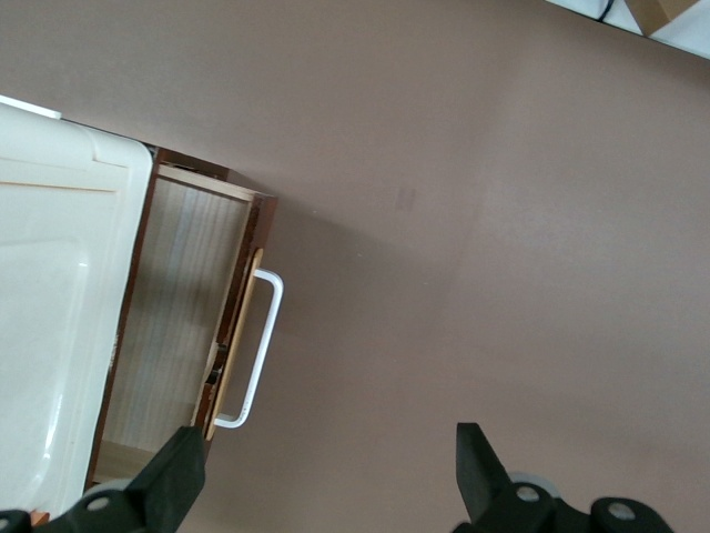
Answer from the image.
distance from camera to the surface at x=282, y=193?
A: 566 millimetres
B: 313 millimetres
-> A: 566 millimetres
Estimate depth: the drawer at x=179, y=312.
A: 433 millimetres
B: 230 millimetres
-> A: 433 millimetres
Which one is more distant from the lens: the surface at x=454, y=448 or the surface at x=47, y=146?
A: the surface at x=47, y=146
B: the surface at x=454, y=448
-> B: the surface at x=454, y=448
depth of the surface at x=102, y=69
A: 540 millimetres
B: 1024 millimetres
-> A: 540 millimetres
